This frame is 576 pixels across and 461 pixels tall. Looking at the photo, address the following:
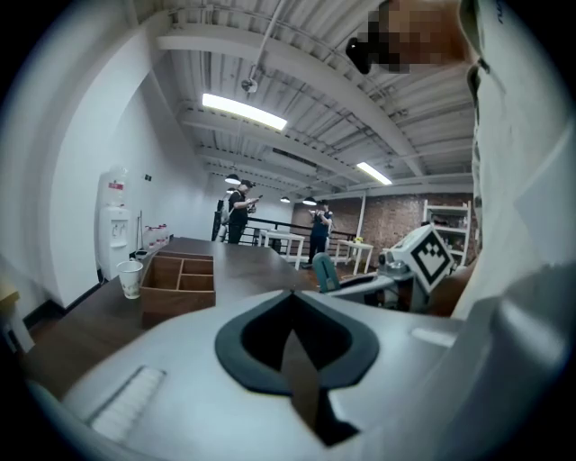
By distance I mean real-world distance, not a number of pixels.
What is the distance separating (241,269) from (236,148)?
4.18m

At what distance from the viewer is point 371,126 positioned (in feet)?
5.08

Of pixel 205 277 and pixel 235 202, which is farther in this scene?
pixel 235 202

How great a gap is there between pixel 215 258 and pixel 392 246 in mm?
4450

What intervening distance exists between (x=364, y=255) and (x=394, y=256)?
15.297 feet

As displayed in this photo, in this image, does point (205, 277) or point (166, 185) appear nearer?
point (205, 277)

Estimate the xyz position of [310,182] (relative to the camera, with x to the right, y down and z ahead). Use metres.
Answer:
(0.841, -1.770, 5.029)

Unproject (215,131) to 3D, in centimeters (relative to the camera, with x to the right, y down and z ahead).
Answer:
(-186.1, -244.7, 276.9)

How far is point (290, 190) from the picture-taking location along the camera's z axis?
212.82 inches

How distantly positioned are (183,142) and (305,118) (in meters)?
2.85

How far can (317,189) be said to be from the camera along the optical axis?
5.41m

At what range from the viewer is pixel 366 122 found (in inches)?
59.37

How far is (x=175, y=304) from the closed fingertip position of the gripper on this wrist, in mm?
342

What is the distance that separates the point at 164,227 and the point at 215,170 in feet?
11.88

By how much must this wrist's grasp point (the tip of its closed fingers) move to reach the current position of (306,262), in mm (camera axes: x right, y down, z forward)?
(458, 865, 3448)

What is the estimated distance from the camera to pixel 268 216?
539.9 cm

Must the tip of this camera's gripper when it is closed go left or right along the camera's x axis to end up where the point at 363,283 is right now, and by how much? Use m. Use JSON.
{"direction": "right", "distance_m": 0.112}

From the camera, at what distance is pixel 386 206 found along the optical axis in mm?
3720

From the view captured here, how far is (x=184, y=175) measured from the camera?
3.11 metres

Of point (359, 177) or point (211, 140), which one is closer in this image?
point (211, 140)

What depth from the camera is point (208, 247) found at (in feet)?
2.86

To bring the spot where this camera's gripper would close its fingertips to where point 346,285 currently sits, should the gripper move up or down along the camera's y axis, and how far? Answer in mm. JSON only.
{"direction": "down", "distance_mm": 39}

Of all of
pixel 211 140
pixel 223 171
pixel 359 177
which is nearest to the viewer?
pixel 211 140

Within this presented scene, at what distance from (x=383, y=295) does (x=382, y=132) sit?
8.274 ft

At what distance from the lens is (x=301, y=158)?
3.51 meters

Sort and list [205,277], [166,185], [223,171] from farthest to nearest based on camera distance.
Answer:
1. [223,171]
2. [166,185]
3. [205,277]

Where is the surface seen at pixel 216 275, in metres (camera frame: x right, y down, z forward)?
(-0.307, 0.199, 0.519)
